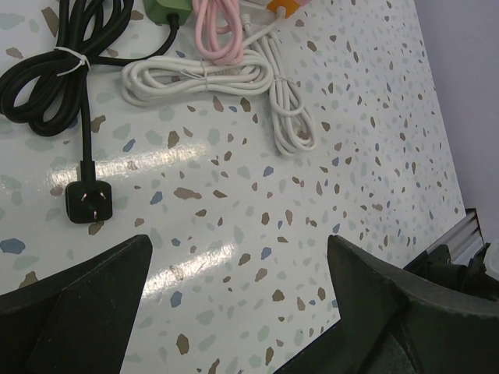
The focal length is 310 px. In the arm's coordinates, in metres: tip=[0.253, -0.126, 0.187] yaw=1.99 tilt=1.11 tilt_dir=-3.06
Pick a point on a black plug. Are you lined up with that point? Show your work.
Black plug: pixel (89, 196)
Where the gripper would land if lowered vertically: (143, 239)
Offset right in the image ≈ -0.052 m
Offset up in the image ≈ 0.035 m
Image right, in the arm's axes = (cos(yaw), sin(yaw)) = (cos(1.99), sin(1.99)) = (-0.407, 0.913)
Image up, in the arm's axes = (-sin(yaw), cos(yaw)) = (-0.913, -0.407)
Move = offset right × image right + offset up × image up = -0.052 × (-0.407, 0.913) + 0.035 × (-0.913, -0.407) = (-0.011, -0.062) m
Goal = tip + move = (0.253, -0.126) + (-0.011, -0.062) = (0.242, -0.188) m
Distance to move = √((-0.011)² + (-0.062)²) = 0.063 m
Lined up (within 0.02 m)? 0.063 ≥ 0.02, so no
